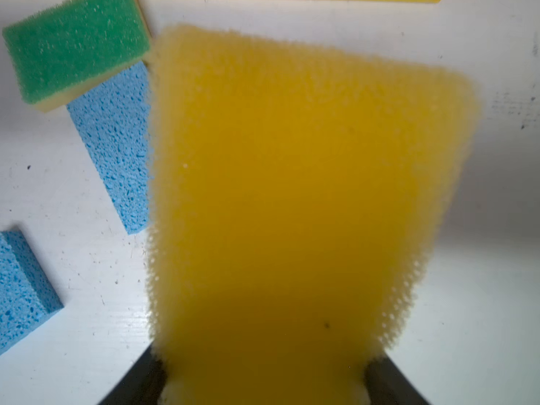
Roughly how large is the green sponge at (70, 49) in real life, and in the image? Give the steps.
Real span ≈ 11.5 cm
Endpoints: (16, 74), (142, 17)
Span in the image = √((142 - 16)² + (74 - 17)²) = 138 px
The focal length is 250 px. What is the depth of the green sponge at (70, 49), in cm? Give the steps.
Distance from the camera = focal length · real span / span in the image = 250 · 11.5 / 138 = 20.8 cm
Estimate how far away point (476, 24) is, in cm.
21.9
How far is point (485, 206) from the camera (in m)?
0.206
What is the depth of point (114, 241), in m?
0.212
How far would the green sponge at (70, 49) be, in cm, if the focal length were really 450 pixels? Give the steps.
Distance from the camera = focal length · real span / span in the image = 450 · 11.5 / 138 = 37.5 cm
